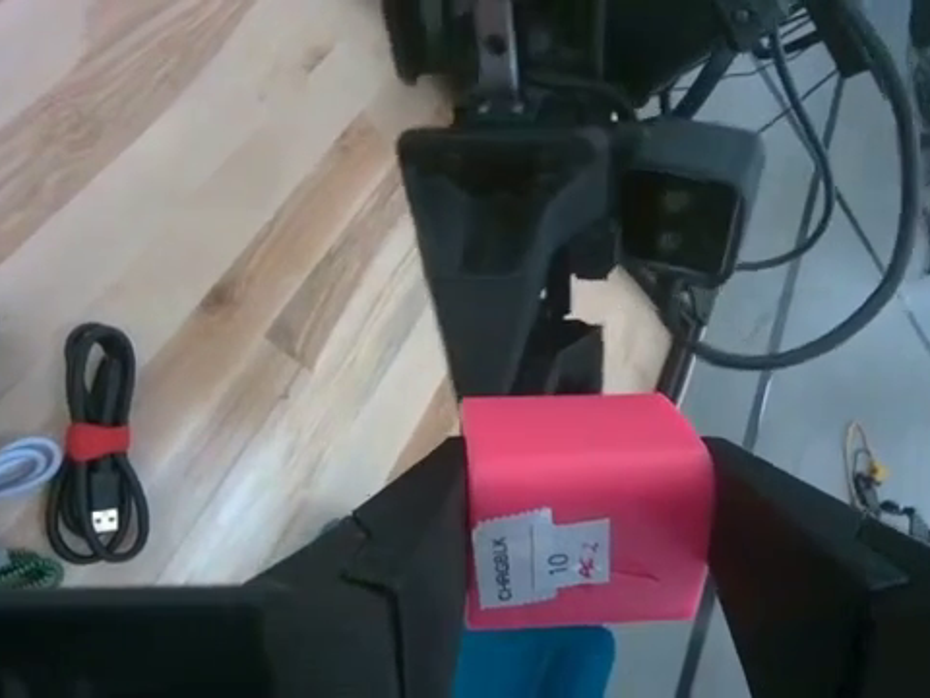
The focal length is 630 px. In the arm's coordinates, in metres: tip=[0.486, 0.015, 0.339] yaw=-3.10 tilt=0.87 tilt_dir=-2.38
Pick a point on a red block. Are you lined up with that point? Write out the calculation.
Red block: pixel (584, 475)
Going straight down, the gripper lands at: (588, 462)
Gap right in the image ~ -0.011 m
Gap up in the image ~ -0.003 m
Image right, in the arm's axes = (cos(yaw), sin(yaw)) = (cos(-3.10), sin(-3.10)) = (-0.999, -0.042)
Image up, in the arm's axes = (-sin(yaw), cos(yaw)) = (0.042, -0.999)
Move = gap right * image right + gap up * image up = -0.011 * (-0.999, -0.042) + (-0.003) * (0.042, -0.999) = (0.011, 0.003) m
New position = tip + move = (0.486, 0.015) + (0.011, 0.003) = (0.497, 0.018) m
Distance to move = sqrt(0.011**2 + 0.003**2) = 0.011 m
Lined up (within 0.02 m)? 0.011 < 0.02, so yes
